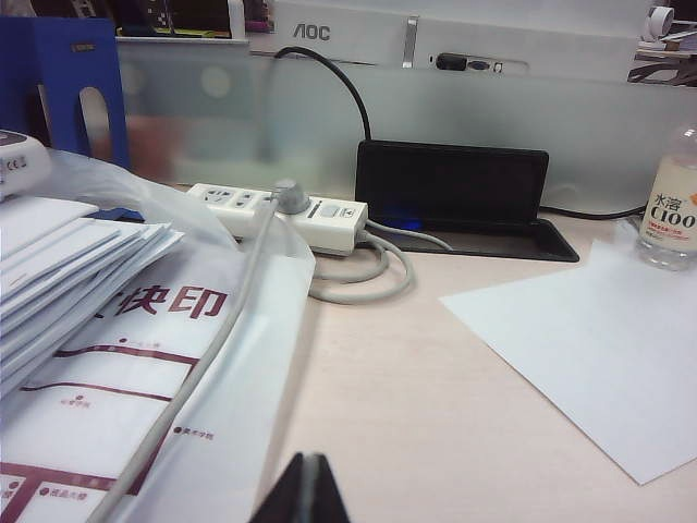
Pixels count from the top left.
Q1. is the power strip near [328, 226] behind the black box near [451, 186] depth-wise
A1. no

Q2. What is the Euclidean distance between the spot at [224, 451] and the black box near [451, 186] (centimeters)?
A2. Approximately 42.1cm.

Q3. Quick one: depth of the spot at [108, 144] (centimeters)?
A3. 57.2cm, roughly.

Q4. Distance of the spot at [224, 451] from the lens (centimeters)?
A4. Approximately 26.3cm.

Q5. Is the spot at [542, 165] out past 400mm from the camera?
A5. yes

